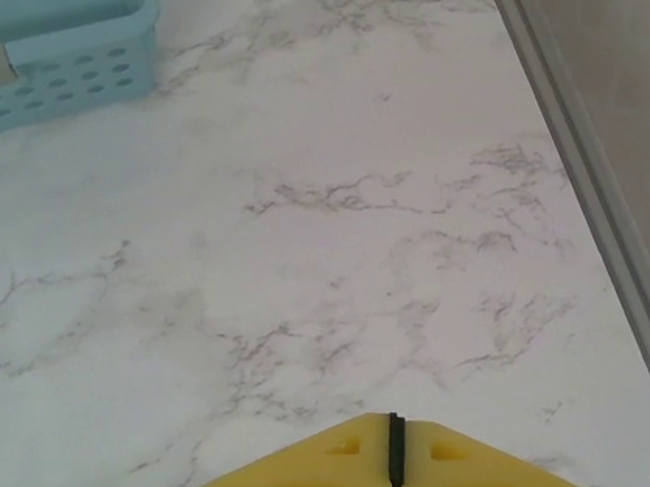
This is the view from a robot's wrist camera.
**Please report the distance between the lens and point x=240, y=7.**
Somewhere near 37.6 cm.

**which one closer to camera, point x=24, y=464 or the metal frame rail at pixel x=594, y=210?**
Point x=24, y=464 sits closer.

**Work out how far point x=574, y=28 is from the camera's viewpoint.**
It's 42.4 cm away.

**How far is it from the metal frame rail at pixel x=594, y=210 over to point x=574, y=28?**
I get 14.0 cm.

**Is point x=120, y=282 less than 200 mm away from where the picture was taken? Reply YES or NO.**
NO

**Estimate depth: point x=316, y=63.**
I'd estimate 37.3 cm.

